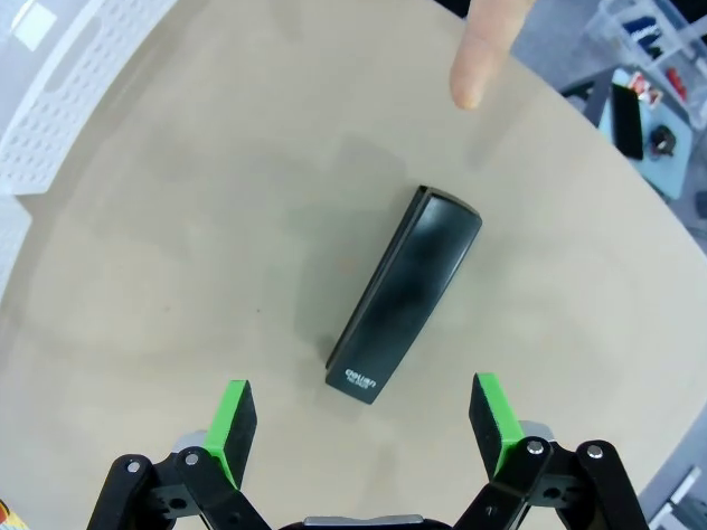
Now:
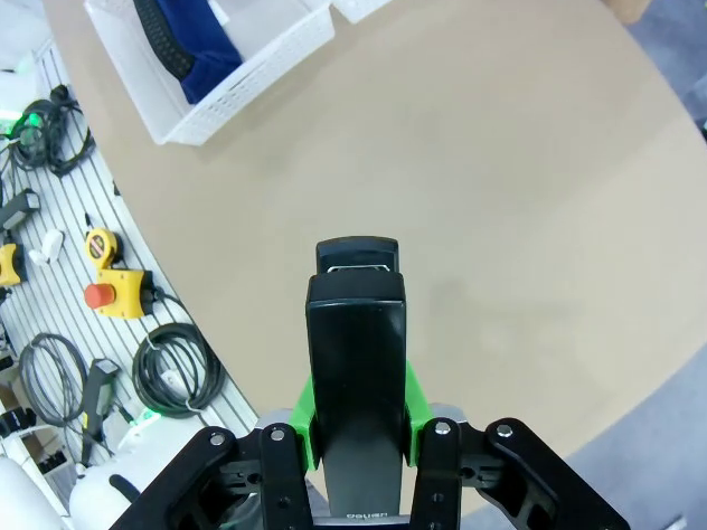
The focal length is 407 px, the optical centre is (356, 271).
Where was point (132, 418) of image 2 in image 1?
out of view
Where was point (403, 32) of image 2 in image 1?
[100, 183]
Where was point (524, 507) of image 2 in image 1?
on the gripper
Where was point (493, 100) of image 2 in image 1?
[246, 254]
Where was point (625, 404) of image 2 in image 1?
out of view
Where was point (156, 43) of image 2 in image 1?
out of view
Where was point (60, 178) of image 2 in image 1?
out of view
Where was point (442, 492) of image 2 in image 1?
on the gripper
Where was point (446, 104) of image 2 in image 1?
[180, 286]
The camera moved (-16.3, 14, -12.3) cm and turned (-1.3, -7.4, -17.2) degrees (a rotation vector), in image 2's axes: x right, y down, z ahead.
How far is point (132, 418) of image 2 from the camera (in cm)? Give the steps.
In image 1: out of view, so can't triangulate
Depth ≈ 55.9 cm
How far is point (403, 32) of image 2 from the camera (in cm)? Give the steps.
In image 1: (100, 183)
Lens distortion: too large to triangulate
Depth ≈ 37.0 cm
